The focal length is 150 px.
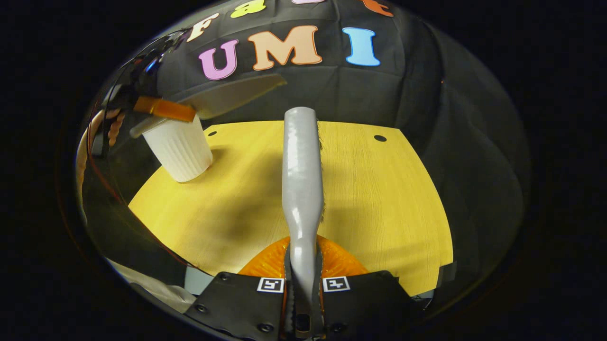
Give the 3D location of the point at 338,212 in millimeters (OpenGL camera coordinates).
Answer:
(59, -59, -233)

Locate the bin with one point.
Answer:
(179, 147)

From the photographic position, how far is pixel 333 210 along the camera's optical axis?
237mm

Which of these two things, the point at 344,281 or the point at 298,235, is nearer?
the point at 344,281

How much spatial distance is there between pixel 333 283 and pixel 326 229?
158 millimetres

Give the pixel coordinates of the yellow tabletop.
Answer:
[379, 198]

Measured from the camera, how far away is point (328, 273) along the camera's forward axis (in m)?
0.08

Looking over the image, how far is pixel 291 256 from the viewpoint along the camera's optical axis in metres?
0.10

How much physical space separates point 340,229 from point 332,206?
0.05 metres

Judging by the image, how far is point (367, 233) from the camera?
0.663 ft

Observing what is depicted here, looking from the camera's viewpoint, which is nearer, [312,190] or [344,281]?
[344,281]

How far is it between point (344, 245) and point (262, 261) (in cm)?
14.7

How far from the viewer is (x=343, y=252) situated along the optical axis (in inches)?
4.03

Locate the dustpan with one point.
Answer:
[232, 96]

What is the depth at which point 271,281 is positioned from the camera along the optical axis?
62 mm

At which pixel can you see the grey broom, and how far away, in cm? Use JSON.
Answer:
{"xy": [301, 174], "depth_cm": 11.6}

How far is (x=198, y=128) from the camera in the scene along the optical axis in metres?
0.25

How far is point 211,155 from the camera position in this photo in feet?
1.09

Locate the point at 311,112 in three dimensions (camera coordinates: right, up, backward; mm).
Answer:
(8, 85, -138)

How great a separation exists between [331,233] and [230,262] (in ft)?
0.58
